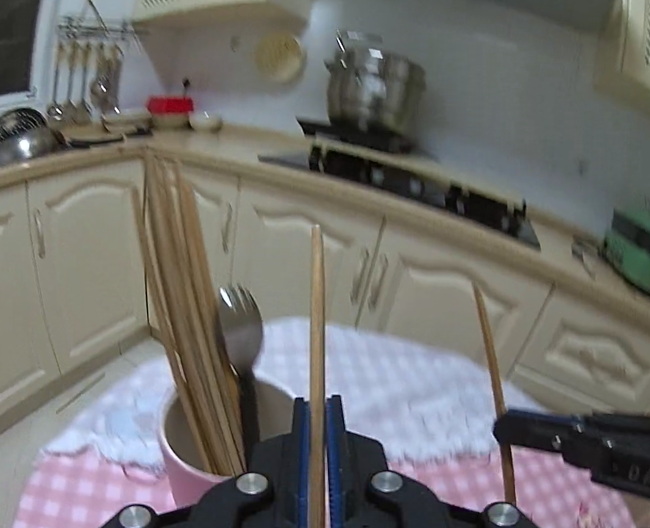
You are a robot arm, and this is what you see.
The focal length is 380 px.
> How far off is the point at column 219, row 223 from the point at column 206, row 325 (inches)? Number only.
35.4
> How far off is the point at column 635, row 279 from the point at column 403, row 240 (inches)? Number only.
25.0
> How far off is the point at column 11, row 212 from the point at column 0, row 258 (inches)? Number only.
5.0
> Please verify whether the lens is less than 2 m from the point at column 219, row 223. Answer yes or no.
Yes.
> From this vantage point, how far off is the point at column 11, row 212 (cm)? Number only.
72.2
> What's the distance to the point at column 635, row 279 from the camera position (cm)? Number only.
72.1
